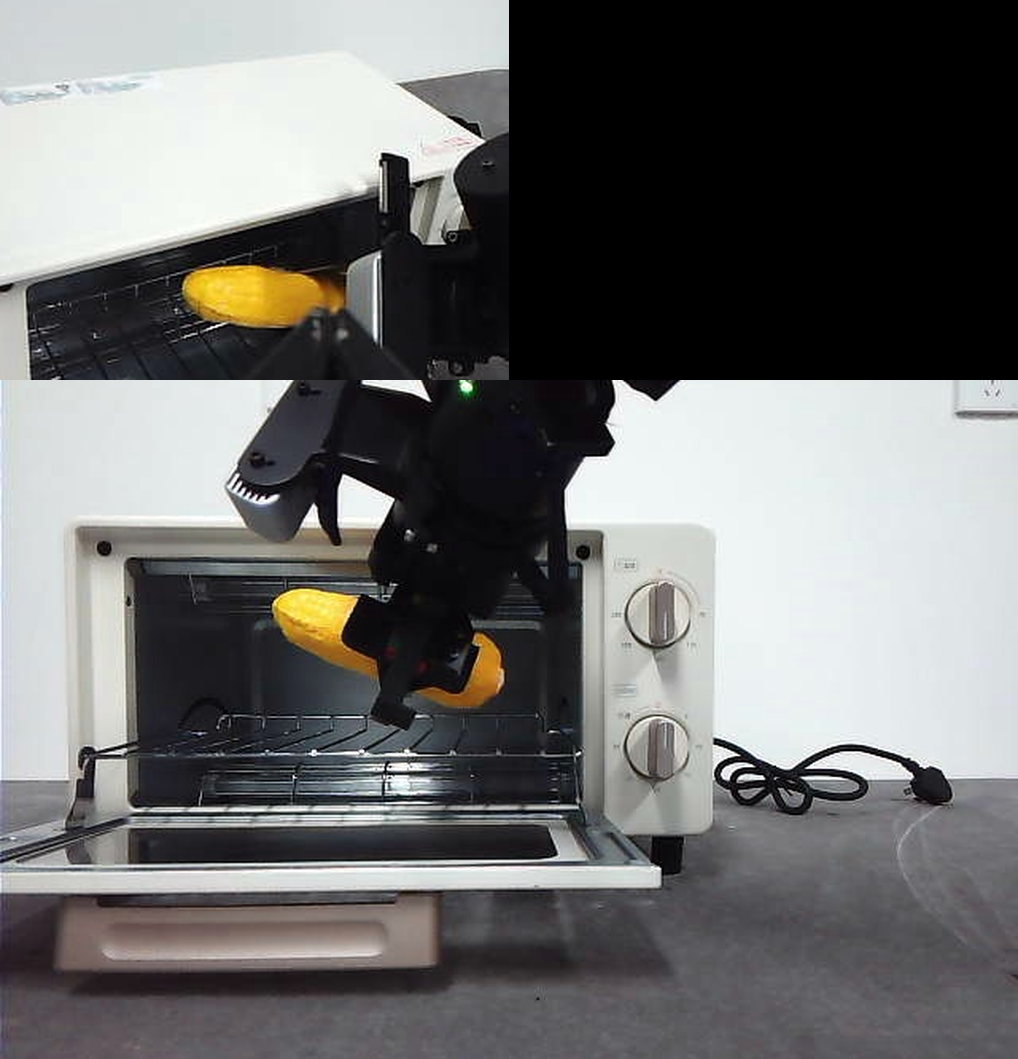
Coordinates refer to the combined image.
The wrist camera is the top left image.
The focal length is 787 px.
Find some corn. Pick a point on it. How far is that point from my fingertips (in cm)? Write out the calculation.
Where the fingertips would meet: at (335, 365), depth ≈ 12.3 cm
Corn: at (256, 295), depth ≈ 45.7 cm
Forward = object depth − fingertip depth = 45.7 − 12.3 = 33.4 cm
Right of the fingertips ≈ -4.3 cm
Down from the fingertips ≈ 4.0 cm
Distance = √(forward² + right² + down²) = √(33.4² + (-4.3)² + 4.0²) = 33.9 cm
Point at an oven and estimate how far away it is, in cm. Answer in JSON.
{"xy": [179, 150], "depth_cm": 48.8}
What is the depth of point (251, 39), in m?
0.96
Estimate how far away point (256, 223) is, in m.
0.45
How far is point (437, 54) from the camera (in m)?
1.13
